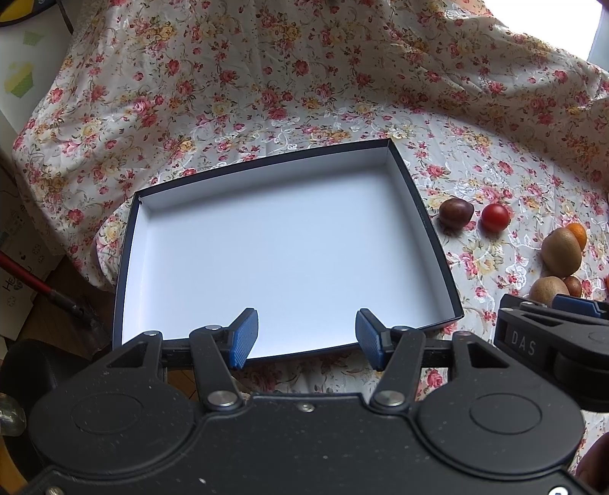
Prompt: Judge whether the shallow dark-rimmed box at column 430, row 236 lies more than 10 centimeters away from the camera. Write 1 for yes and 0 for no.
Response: 1

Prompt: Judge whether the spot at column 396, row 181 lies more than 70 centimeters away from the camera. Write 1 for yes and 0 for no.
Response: 0

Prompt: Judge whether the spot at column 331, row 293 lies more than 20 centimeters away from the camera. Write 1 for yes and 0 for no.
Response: 1

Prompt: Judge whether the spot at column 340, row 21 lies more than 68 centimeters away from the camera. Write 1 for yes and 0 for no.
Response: 0

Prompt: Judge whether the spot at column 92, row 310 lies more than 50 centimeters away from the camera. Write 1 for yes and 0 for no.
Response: 1

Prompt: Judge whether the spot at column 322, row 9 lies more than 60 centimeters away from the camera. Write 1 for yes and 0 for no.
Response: 0

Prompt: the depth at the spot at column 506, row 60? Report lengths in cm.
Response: 29.6 centimeters

